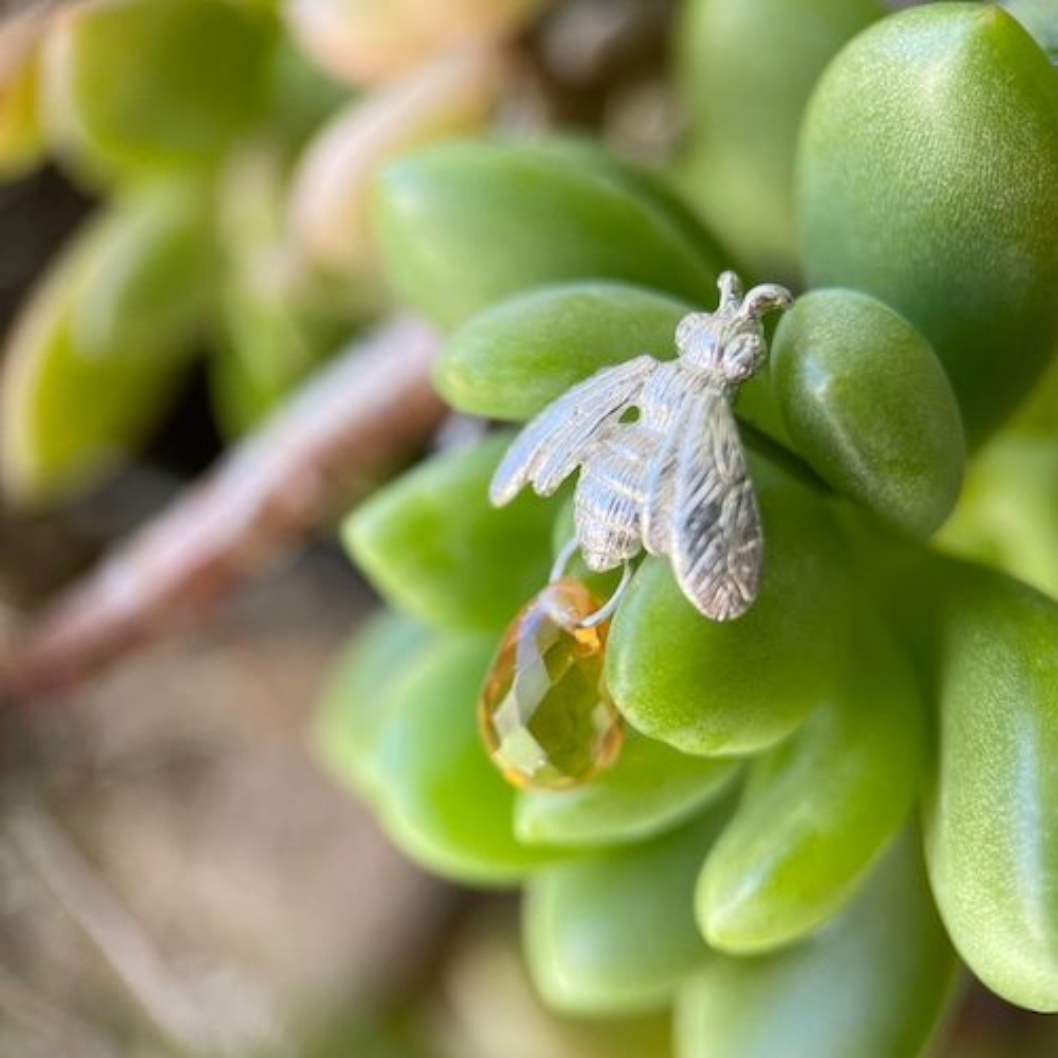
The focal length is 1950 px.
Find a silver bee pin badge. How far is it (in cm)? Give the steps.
Position in the image: (663, 453)
Edges: (629, 559), (726, 271)
Size in the image = √((726 - 629)² + (559 - 271)²) = 304 px
Real size ≈ 1.2 cm
Depth = focal length × real size / size in the image = 1950 × 1.2 / 304 = 7.7 cm
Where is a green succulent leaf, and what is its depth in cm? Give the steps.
Position in the image: (519, 231)
Edges: (375, 219), (718, 265)
Size in the image = √((718 - 375)² + (265 - 219)²) = 346 px
Real size ≈ 1.7 cm
Depth = focal length × real size / size in the image = 1950 × 1.7 / 346 = 9.6 cm
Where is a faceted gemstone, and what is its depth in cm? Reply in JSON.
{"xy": [551, 695], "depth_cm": 8.3}
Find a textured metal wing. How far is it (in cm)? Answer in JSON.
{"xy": [714, 515], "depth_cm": 7.5}
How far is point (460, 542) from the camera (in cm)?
9.6
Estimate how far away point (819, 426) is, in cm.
8.0
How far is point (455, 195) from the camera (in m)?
0.096
